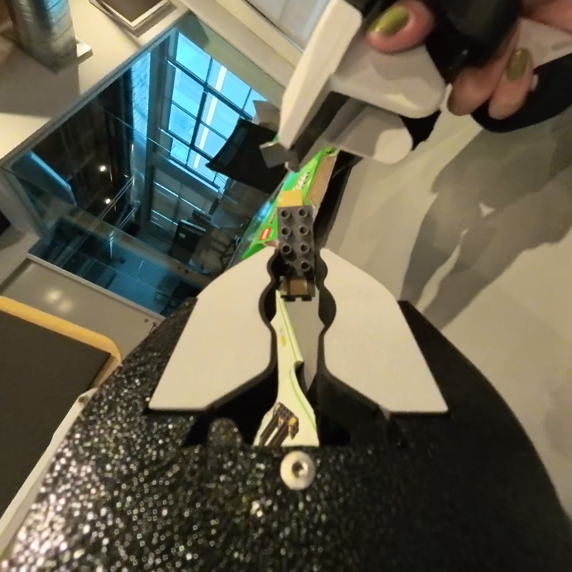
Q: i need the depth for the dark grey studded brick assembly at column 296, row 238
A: 13.0 cm
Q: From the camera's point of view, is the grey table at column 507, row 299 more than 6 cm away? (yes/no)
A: yes
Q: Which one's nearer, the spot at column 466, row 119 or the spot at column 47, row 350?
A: the spot at column 466, row 119
